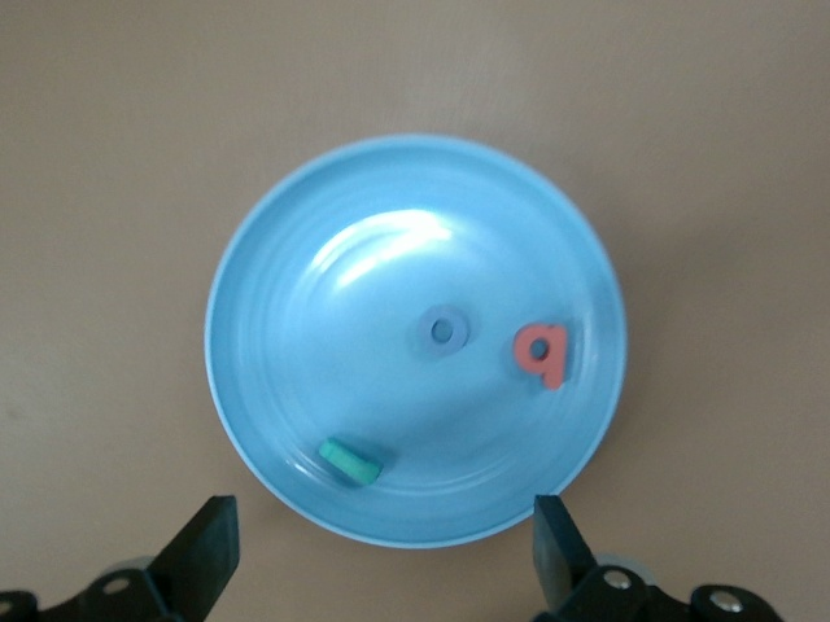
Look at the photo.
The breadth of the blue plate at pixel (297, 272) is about 19.7 centimeters.
